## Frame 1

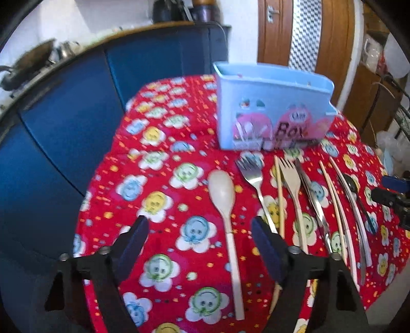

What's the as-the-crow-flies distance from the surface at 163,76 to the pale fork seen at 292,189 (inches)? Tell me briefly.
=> Close to 32.6 in.
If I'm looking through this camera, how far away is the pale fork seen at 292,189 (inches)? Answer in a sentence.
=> The camera is 6.5 in from the pale fork seen at 292,189.
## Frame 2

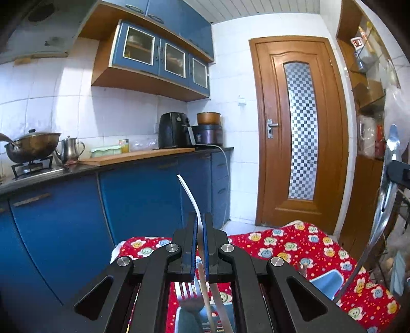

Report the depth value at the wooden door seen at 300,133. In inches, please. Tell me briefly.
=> Looks like 45.4 in.
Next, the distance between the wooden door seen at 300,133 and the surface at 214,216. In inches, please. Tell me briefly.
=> ~41.5 in
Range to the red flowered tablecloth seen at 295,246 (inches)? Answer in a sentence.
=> The camera is 12.7 in from the red flowered tablecloth seen at 295,246.
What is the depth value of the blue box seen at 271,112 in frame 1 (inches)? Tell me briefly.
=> 6.4 in from the camera.
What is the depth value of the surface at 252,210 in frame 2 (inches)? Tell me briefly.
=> About 60.0 in from the camera.
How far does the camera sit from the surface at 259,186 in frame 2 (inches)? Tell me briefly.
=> Somewhere near 56.4 in.
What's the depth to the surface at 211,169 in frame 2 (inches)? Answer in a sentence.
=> I'd estimate 48.2 in.
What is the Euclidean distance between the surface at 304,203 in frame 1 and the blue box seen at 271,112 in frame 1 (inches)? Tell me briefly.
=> ~4.5 in
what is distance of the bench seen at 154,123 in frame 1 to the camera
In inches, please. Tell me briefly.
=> 10.4 in or so.
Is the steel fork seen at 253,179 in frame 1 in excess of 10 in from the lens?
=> no
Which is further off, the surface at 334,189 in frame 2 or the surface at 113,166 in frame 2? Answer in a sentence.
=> It's the surface at 334,189 in frame 2.
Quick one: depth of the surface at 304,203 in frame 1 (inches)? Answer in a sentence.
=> It's about 6.2 in away.
